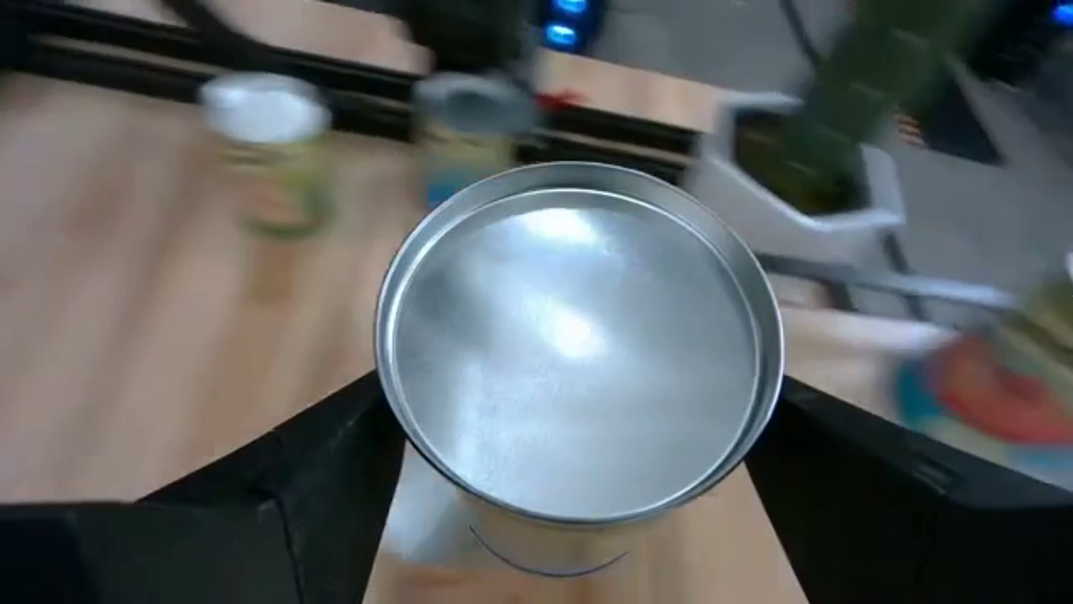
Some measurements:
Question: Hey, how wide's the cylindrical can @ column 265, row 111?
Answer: ~6.4cm.

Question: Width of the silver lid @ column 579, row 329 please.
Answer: ~6.9cm.

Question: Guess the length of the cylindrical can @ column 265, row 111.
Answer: ~11.4cm.

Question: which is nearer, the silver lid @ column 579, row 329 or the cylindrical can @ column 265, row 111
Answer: The silver lid.

